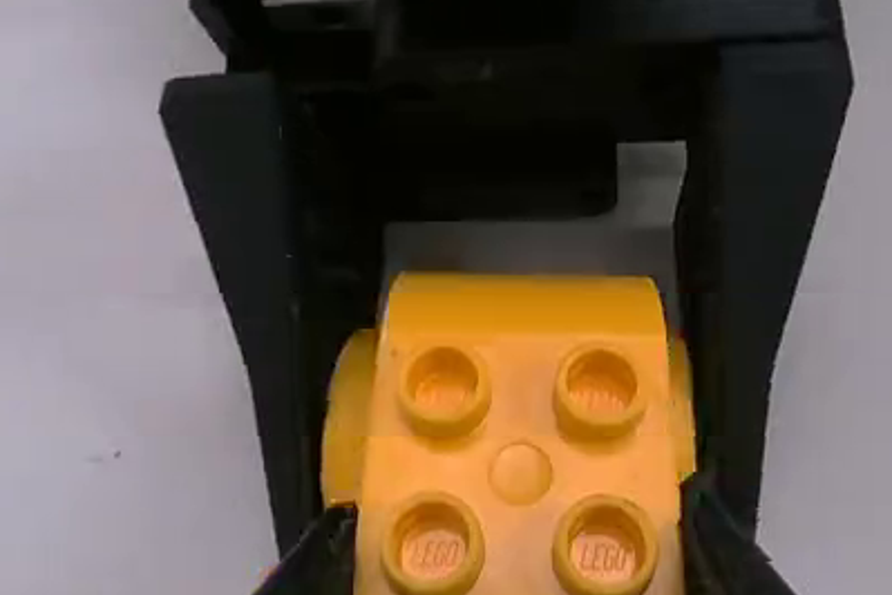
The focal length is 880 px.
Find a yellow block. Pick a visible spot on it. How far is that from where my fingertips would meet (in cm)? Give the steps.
Where the fingertips would meet: at (519, 547), depth ≈ 9.5 cm
Yellow block: at (513, 450), depth ≈ 9.0 cm
Ahead = object depth − fingertip depth = 9.0 − 9.5 = -0.5 cm
Right of the fingertips ≈ -0.1 cm
Down from the fingertips ≈ -1.2 cm
Straight-line distance = √(ahead² + right² + down²) = √((-0.5)² + (-0.1)² + (-1.2)²) = 1.3 cm
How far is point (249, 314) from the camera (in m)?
0.131
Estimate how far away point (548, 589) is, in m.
0.084
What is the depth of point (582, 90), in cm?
13.6
